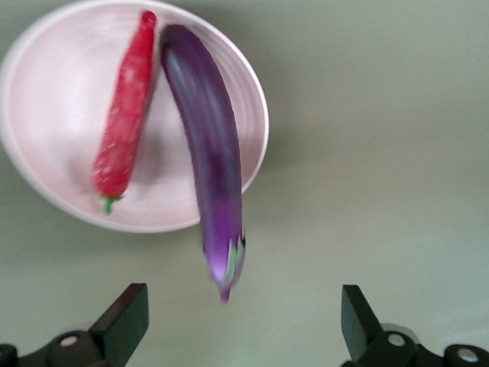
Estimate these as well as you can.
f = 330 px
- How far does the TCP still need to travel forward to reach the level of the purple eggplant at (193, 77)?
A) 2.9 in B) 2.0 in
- A
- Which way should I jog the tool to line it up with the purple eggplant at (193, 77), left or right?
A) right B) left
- B
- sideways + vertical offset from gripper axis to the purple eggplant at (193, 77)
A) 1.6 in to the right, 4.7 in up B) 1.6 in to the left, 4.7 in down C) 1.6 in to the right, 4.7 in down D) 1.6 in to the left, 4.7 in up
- D
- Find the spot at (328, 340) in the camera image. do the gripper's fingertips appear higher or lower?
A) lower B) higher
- B
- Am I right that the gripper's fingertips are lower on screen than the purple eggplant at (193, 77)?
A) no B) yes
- B
